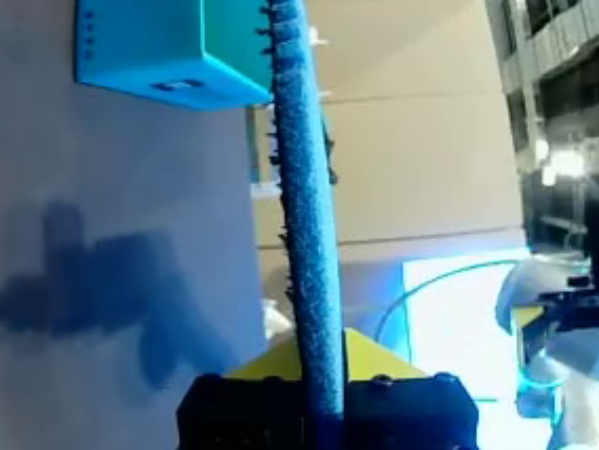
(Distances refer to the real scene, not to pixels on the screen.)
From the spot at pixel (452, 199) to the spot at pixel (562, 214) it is 4349 millimeters.
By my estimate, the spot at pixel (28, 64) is 310 millimeters from the camera.
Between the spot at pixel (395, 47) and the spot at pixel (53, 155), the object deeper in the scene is the spot at pixel (395, 47).
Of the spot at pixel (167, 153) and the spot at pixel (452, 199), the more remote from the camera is the spot at pixel (452, 199).
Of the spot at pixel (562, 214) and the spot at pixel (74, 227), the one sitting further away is the spot at pixel (562, 214).
